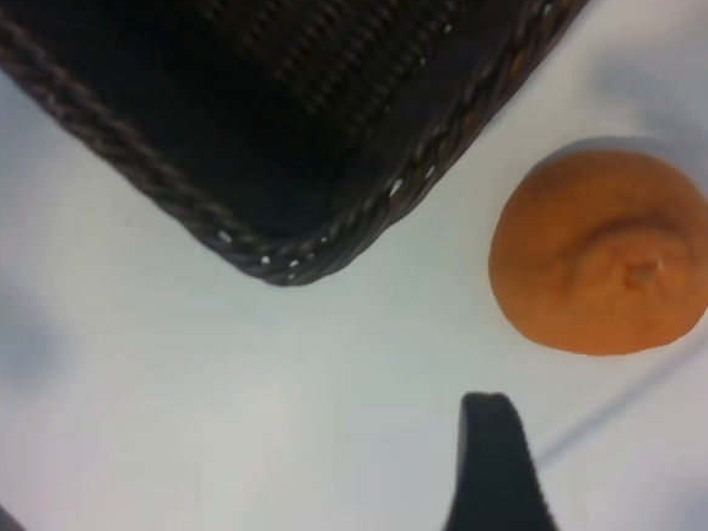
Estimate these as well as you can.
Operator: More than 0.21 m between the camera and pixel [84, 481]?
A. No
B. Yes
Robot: B
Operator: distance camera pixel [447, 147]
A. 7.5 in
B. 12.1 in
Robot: A
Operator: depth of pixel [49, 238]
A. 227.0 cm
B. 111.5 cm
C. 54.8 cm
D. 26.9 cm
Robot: D
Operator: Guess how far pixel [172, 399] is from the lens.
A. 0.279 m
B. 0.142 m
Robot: A
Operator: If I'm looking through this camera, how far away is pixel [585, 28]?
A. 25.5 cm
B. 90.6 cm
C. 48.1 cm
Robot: A
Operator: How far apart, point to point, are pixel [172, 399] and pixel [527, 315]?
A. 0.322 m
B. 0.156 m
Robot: B
